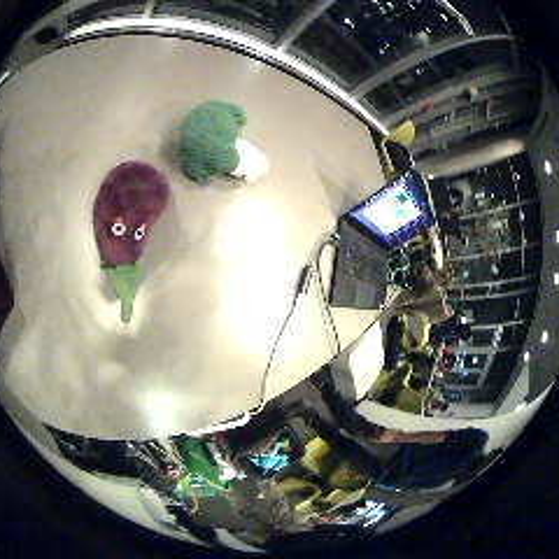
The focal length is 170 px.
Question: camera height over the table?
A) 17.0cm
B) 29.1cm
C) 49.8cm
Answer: B

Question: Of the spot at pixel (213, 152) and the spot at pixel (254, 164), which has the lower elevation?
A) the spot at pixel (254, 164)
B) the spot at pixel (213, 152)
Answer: A

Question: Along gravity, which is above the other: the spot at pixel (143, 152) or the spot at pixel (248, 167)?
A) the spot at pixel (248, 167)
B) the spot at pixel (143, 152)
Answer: A

